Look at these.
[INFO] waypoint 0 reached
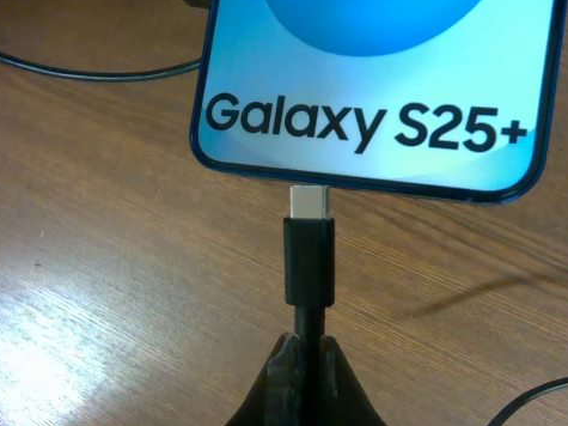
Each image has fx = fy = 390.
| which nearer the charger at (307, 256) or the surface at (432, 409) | The charger at (307, 256) |
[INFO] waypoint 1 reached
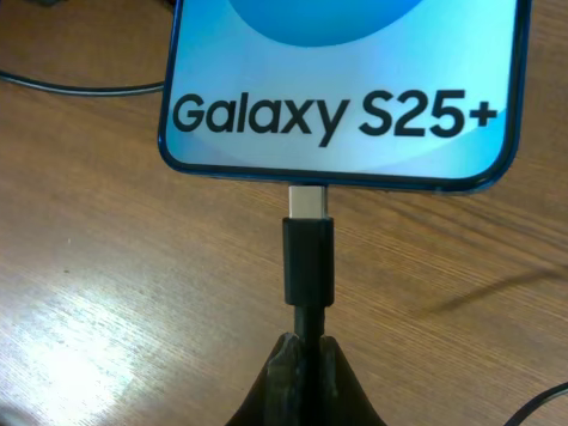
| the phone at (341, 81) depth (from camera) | 0.08 m |
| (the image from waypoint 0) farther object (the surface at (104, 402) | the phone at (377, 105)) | The surface at (104, 402) |
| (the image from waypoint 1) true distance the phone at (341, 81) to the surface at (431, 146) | 0.02 m |
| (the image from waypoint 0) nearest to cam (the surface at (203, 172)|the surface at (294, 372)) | The surface at (294, 372) |
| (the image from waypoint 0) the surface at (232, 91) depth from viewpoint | 0.09 m |
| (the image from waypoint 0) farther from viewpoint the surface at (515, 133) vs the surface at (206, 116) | The surface at (206, 116) |
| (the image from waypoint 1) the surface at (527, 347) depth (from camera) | 0.25 m |
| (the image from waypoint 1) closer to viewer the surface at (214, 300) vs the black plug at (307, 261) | The black plug at (307, 261) |
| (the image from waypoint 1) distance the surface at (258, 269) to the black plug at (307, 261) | 0.24 m |
